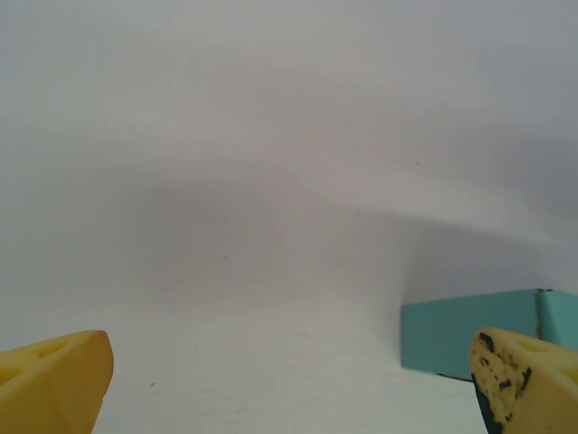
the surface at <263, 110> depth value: 26.5 centimeters.
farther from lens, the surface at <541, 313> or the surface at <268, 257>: The surface at <268, 257>.
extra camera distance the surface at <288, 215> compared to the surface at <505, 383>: 16.2 centimeters.
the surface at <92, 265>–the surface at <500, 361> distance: 19.9 centimeters.
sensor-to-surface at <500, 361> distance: 8.3 centimeters.
